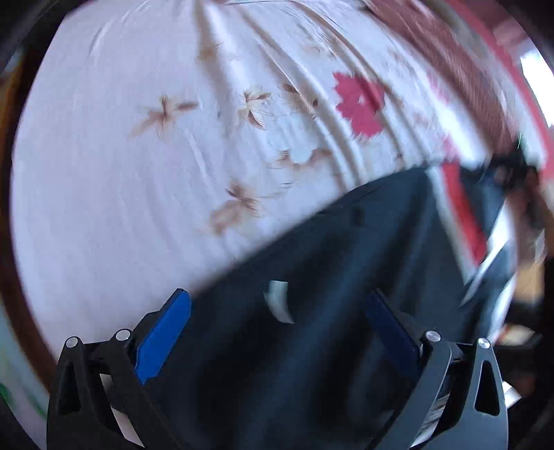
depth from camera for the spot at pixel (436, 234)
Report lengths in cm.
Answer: I'd say 21.0 cm.
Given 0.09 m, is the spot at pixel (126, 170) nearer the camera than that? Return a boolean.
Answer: False
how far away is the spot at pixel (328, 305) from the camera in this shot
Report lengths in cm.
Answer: Close to 15.2 cm.
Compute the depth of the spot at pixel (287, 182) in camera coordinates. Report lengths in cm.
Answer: It's roughly 17.7 cm from the lens.
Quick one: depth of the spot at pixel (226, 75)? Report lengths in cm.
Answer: About 17.7 cm.
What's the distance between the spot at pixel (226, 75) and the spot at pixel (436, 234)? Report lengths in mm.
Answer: That's roughly 305 mm.
